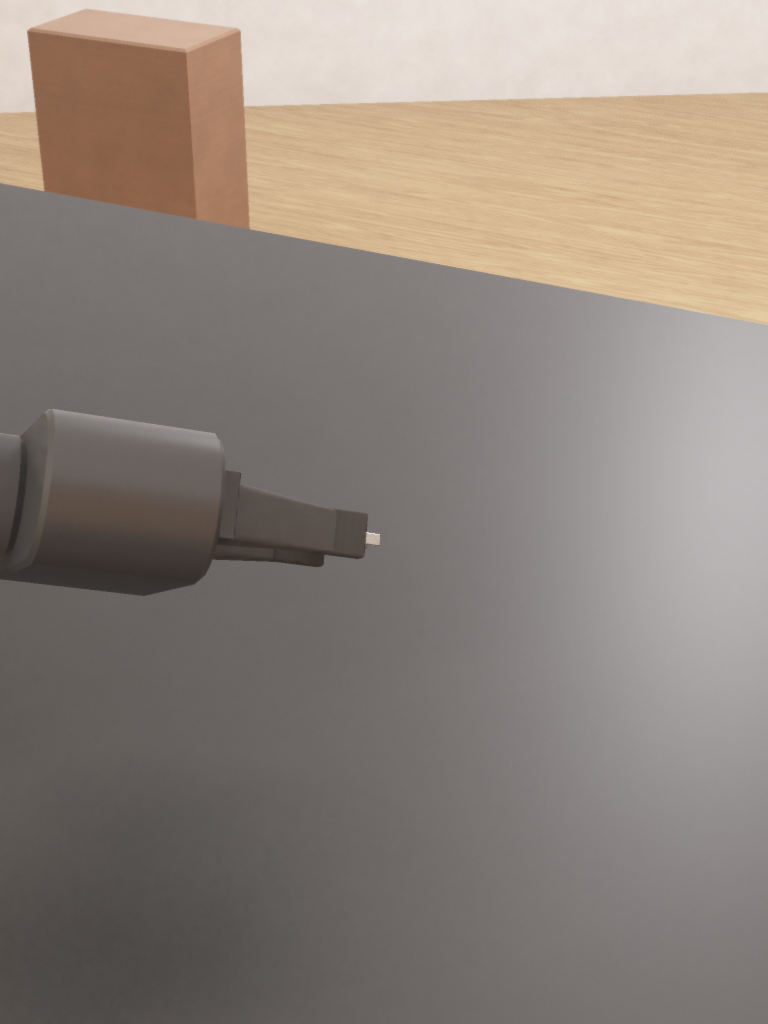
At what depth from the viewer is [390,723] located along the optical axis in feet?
2.333

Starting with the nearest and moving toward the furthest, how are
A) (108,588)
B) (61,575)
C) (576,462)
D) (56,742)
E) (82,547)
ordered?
(82,547)
(61,575)
(108,588)
(56,742)
(576,462)

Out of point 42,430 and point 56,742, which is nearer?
point 42,430

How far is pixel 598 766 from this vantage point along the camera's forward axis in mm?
685

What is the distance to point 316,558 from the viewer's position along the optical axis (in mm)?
682

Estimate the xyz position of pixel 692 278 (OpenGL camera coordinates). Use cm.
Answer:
(53.7, 40.6, -291.2)

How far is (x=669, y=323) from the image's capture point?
108.2cm

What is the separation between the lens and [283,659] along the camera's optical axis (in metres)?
0.753

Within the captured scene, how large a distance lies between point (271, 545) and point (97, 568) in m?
0.067

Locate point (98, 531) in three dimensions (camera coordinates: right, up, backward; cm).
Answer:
(-9.7, -0.7, -56.6)

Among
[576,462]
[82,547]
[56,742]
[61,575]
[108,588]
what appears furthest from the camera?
[576,462]

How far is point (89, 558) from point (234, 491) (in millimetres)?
55

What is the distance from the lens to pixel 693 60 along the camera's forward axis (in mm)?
3873

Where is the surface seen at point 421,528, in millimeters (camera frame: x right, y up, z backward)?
(19, -8, -854)

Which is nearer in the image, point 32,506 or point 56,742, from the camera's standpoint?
point 32,506

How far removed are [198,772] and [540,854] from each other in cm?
14.5

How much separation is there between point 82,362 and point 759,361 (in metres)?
0.417

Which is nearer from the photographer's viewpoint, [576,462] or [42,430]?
[42,430]

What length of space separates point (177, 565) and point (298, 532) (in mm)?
57

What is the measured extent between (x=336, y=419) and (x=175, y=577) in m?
0.385

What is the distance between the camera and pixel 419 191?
331.9cm

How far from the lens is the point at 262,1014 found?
1.867 ft

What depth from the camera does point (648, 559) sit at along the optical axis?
0.827m
